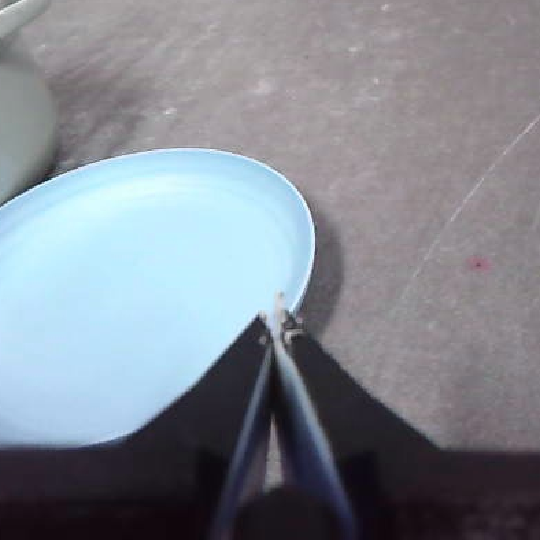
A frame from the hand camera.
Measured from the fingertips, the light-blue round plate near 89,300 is 20 cm away.
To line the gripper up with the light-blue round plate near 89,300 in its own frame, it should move 9 cm left and 8 cm down.
